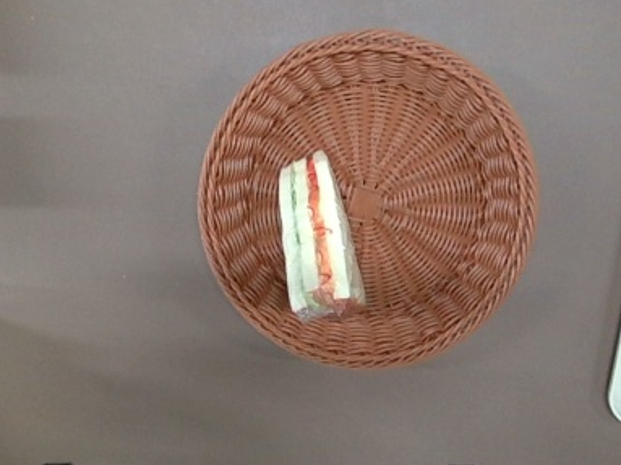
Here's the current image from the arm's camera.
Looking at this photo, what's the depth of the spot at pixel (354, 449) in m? The photo places the spot at pixel (354, 449) at a depth of 0.640 m.
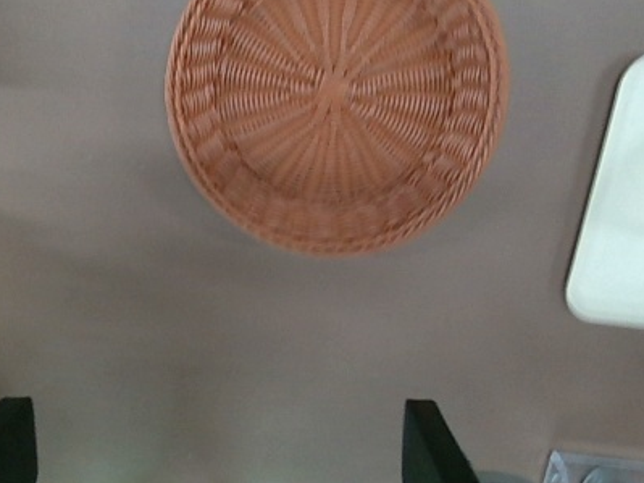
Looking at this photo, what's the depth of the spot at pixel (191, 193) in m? The photo places the spot at pixel (191, 193) at a depth of 0.619 m.
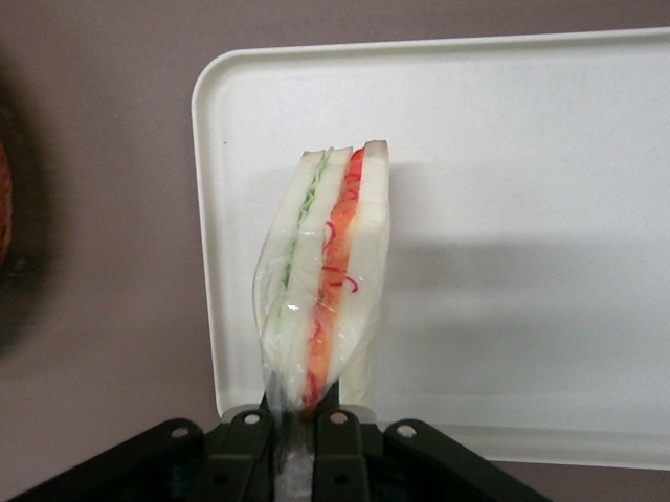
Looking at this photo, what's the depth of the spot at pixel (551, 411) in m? The photo places the spot at pixel (551, 411) at a depth of 0.275 m.
